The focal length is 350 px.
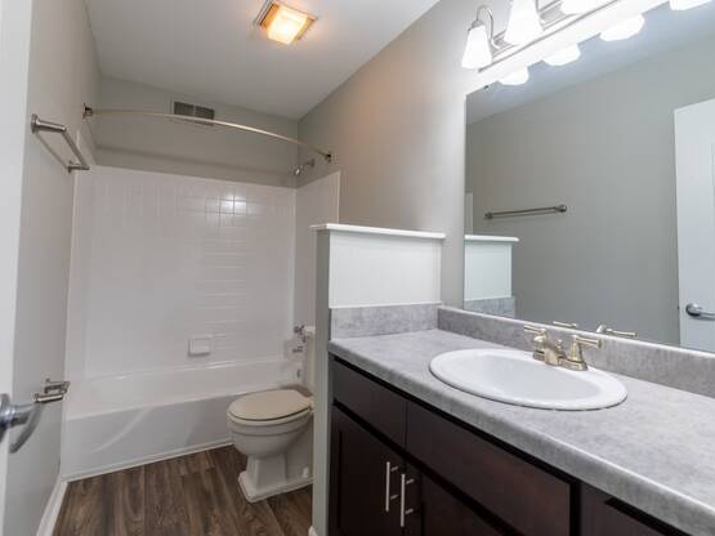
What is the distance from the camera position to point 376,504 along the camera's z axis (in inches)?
41.1

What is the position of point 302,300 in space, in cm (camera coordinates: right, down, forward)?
(-48, 28, 300)

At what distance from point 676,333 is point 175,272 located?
2884mm

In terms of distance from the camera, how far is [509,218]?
55.3 inches

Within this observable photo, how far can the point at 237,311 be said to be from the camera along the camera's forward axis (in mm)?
2920

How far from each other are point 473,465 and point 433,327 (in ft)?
2.73

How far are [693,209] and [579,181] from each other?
1.06ft

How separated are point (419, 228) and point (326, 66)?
1.33 m

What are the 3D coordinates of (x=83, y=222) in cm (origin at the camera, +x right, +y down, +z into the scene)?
(-176, -29, 222)

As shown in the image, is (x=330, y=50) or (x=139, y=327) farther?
(x=139, y=327)

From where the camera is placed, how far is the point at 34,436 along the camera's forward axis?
1279mm

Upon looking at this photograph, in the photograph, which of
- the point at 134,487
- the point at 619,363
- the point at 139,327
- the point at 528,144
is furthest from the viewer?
the point at 139,327

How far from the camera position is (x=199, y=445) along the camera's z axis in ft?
7.21

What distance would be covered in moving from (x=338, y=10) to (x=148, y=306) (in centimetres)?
233

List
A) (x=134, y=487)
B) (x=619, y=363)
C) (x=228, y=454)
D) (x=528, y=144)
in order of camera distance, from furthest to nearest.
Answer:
1. (x=228, y=454)
2. (x=134, y=487)
3. (x=528, y=144)
4. (x=619, y=363)

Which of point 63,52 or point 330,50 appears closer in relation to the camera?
point 63,52

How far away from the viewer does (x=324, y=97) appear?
2680mm

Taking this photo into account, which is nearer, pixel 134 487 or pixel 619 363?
pixel 619 363

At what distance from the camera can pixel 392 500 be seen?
3.22 feet

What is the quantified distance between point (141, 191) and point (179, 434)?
1.74 meters

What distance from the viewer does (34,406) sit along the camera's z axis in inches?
23.4

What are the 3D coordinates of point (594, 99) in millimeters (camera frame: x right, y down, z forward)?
(775, -550, 1135)

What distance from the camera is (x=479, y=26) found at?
1347 mm
